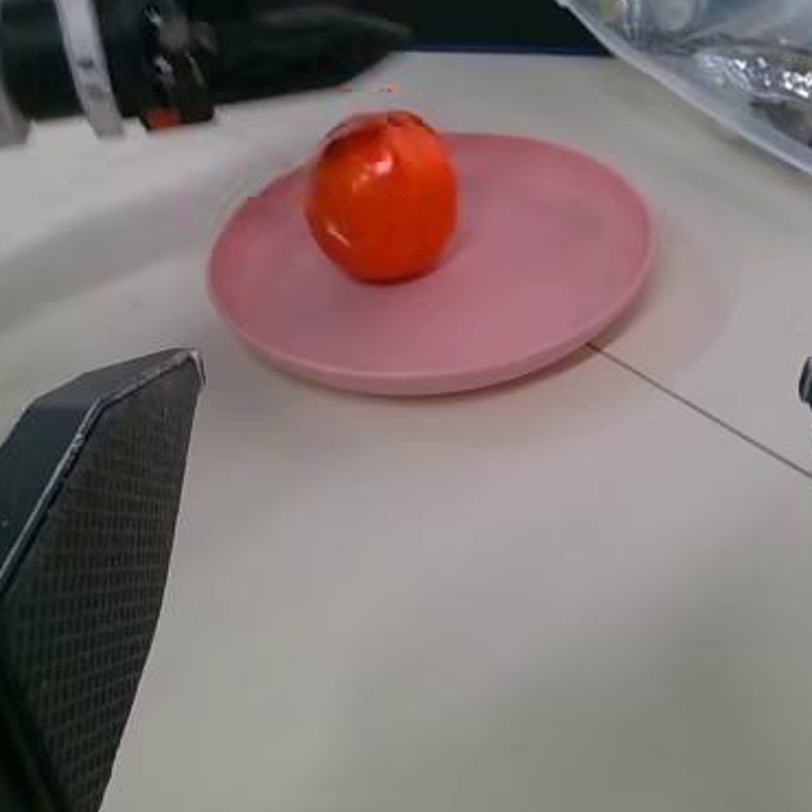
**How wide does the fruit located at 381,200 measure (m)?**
0.067

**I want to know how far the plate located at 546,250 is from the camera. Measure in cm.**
40.7

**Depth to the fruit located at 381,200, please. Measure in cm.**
36.8

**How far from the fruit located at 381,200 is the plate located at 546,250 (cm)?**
8.9

